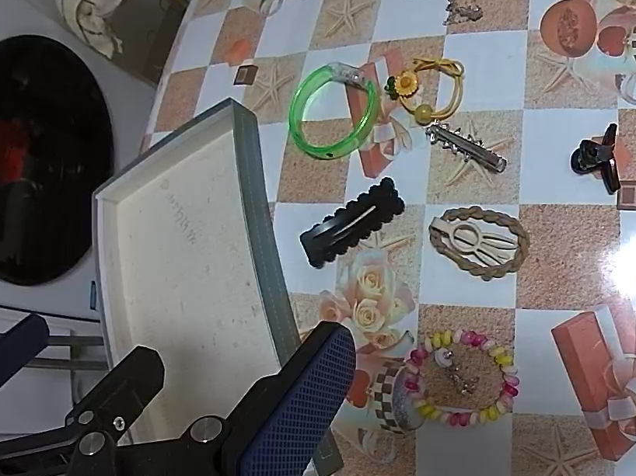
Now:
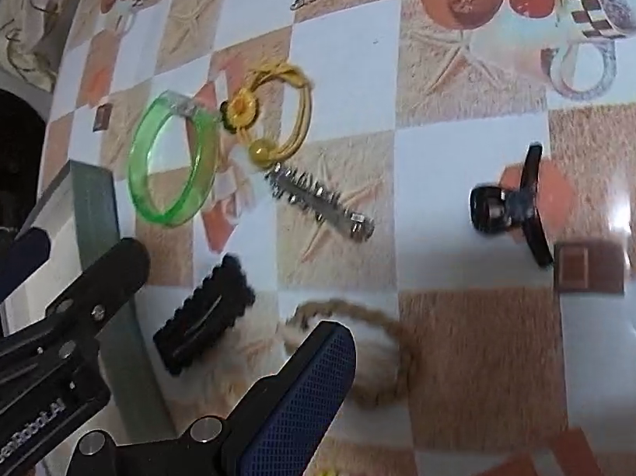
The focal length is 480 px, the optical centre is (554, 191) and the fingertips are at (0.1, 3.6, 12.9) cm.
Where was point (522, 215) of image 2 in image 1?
[603, 160]
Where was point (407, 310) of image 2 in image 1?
[524, 215]
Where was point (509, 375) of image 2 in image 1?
[586, 257]
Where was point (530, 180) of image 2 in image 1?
[609, 142]
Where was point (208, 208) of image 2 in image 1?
[366, 148]
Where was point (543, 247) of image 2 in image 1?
[614, 180]
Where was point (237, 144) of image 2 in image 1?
[397, 107]
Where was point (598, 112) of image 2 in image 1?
out of view
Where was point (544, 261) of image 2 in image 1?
[612, 190]
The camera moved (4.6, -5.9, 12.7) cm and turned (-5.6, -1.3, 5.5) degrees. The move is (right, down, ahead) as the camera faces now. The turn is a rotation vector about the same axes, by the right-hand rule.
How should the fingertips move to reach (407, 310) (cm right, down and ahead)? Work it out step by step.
In image 1: (524, 215)
Lens distortion: small
With the camera's turn undone = (524, 215) rotated by (5.6, 1.3, -5.5) degrees = (535, 170)
Shift in y = 170 - 310 = -140 px
Pixels from centre = 170 - 191 = -21 px
Depth = (focal length × move down - pixels from centre × move ahead) / shift = (480 × (-5.9) - (-21) × 12.7) / (-140) = (-2832 - (-266.7)) / (-140) = -2565.3 / (-140) = 18.3 cm
Right of the camera ≈ -5.9 cm
Down from the camera ≈ 4.8 cm
From the fingertips = (right, down, depth) - fingertips = (-5.9, 4.8, 18.3) - (0.1, 3.6, 12.9) = (-6.0, 1.2, 5.4) cm
Would closing now pinch that exact spot? no
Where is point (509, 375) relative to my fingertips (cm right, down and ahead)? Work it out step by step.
In image 1: (586, 257)
Lens distortion: small
With the camera's turn undone = (586, 257) rotated by (5.6, 1.3, -5.5) degrees = (601, 206)
Shift in y = 206 - 375 = -169 px
Pixels from centre = 206 - 191 = 15 px
Depth = (focal length × move down - pixels from centre × move ahead) / shift = (480 × (-5.9) - 15 × 12.7) / (-169) = (-2832 - 190.5) / (-169) = -3022.5 / (-169) = 17.9 cm
Right of the camera ≈ -1.8 cm
Down from the camera ≈ 7.3 cm
From the fingertips = (right, down, depth) - fingertips = (-1.8, 7.3, 17.9) - (0.1, 3.6, 12.9) = (-1.9, 3.7, 5.0) cm
Would closing now pinch that exact spot? no
